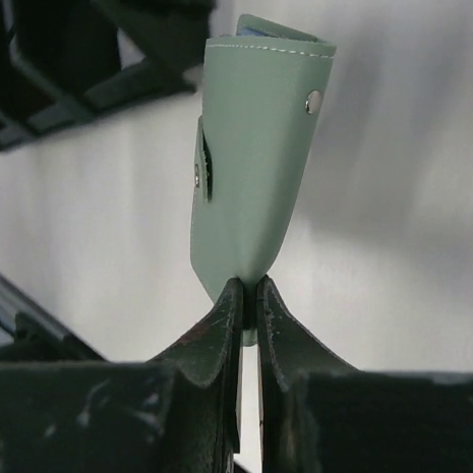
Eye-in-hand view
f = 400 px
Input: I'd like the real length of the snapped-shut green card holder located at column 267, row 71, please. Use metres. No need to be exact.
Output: Approximately 0.10 metres.
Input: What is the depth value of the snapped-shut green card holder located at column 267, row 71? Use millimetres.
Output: 113 millimetres, roughly.
